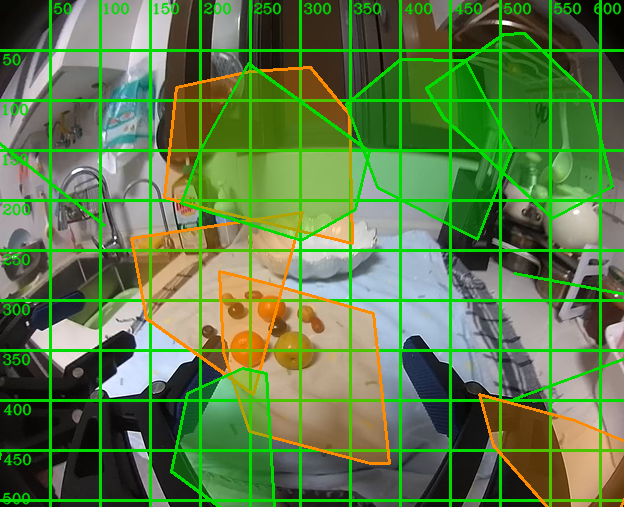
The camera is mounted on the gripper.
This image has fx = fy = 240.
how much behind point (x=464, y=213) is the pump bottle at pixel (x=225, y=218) 0.148 m.
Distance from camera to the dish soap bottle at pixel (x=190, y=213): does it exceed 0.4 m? Yes.
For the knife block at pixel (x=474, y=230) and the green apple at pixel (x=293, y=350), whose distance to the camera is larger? The knife block.
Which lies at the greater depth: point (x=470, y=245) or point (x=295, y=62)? Point (x=295, y=62).
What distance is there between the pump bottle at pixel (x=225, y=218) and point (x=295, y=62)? 0.566 m.
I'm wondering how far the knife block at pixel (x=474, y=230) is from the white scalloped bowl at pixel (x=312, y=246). 0.401 m.
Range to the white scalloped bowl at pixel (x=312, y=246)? 0.611 m.
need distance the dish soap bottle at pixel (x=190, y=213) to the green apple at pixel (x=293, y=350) 0.485 m.
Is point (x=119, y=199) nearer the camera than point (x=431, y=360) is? No.
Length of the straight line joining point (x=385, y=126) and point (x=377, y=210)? 0.255 m.
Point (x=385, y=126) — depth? 0.583 m.
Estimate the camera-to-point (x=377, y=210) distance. 0.642 m.
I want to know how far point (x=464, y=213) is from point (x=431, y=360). 0.499 m.
